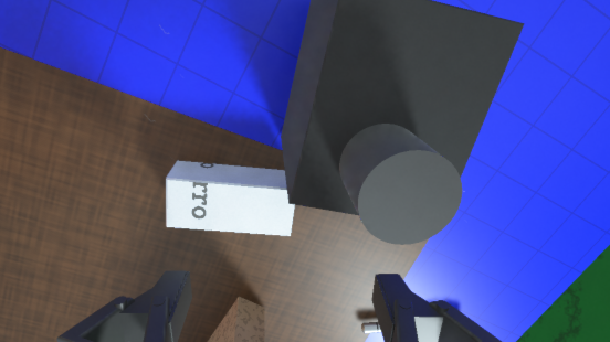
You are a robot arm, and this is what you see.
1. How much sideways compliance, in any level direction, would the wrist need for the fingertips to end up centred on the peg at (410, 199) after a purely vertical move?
about 3 inches
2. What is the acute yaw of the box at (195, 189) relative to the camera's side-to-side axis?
about 8°
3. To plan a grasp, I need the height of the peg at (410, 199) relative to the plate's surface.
about 1 inch
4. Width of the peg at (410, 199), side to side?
about 1 inch
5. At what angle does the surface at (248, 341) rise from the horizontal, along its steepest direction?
about 90°
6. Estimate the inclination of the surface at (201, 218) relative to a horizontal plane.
about 0°
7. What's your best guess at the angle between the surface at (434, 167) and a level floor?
about 0°
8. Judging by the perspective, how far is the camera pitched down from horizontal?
about 66°
